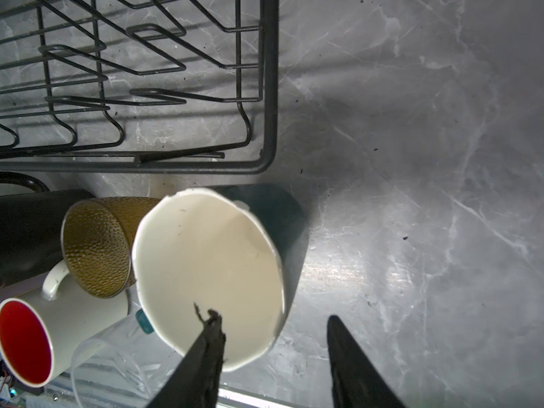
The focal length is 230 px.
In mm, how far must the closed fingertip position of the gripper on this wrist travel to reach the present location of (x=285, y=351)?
160

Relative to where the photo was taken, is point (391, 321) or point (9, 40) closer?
point (391, 321)

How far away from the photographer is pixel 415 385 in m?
0.197

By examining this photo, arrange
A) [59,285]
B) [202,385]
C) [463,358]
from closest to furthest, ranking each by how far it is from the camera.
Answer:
[202,385], [463,358], [59,285]

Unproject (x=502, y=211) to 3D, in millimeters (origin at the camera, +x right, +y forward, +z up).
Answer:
(163, 161, -5)

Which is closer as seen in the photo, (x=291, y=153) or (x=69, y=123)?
(x=291, y=153)

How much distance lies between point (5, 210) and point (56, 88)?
0.149 metres

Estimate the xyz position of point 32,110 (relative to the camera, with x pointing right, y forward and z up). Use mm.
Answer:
(-301, 284, 110)

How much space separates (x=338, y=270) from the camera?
202 millimetres

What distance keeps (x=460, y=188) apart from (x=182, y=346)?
20.6 cm

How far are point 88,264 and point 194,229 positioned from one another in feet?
0.395

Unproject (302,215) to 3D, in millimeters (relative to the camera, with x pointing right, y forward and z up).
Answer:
(27, 204, -9)

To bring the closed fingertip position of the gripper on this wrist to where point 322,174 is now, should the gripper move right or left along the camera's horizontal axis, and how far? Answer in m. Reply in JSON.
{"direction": "right", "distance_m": 0.044}

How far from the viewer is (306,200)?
201mm

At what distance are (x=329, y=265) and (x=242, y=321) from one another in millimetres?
96

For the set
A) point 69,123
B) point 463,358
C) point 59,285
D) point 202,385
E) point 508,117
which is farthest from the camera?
point 69,123

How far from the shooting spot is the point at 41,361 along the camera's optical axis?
238 millimetres

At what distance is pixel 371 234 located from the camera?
18.9 cm

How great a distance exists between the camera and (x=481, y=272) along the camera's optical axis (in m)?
0.170

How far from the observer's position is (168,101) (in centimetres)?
22.4

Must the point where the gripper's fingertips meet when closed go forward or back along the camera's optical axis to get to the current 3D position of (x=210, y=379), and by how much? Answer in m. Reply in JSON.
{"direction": "back", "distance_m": 0.029}

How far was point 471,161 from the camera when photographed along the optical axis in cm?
16.2

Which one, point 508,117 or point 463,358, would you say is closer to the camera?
point 508,117

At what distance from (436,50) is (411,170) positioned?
0.080 metres

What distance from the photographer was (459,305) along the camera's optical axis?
0.584ft

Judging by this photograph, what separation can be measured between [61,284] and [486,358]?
37.7 cm

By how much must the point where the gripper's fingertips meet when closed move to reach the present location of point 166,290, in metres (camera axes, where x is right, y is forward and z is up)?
(-0.059, 0.035, 0.002)
